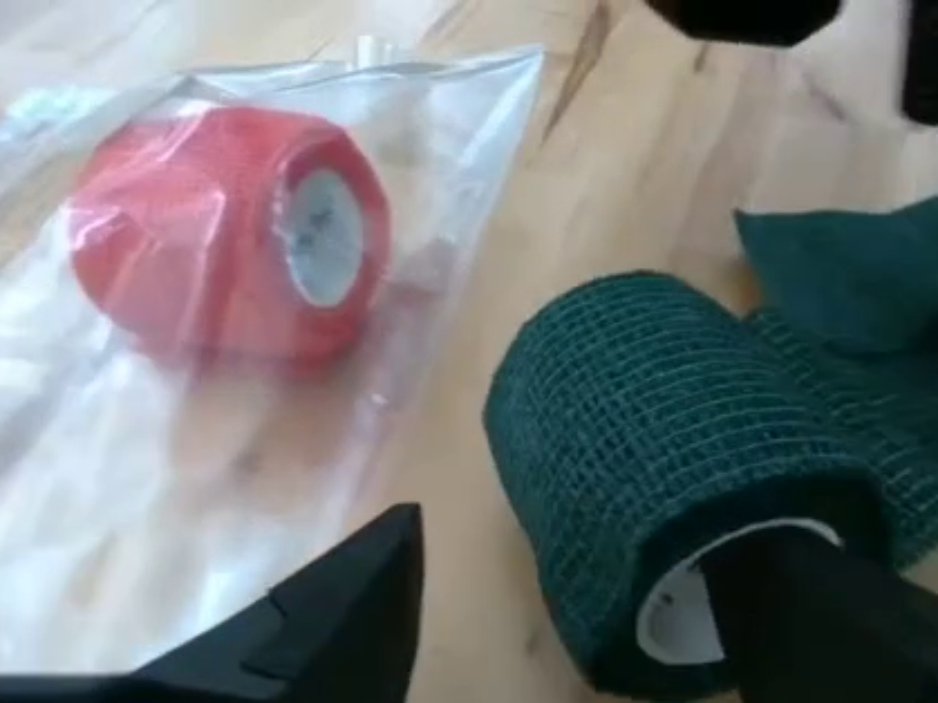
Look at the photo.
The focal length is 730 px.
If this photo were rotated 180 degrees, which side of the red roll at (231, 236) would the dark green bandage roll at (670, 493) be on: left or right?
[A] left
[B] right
[A]
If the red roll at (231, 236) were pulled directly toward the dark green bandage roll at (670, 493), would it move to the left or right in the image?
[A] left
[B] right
[B]
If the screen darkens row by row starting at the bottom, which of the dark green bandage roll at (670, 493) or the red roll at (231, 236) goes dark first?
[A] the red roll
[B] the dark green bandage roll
[B]
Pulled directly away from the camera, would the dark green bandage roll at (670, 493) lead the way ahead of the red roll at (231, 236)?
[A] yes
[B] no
[B]
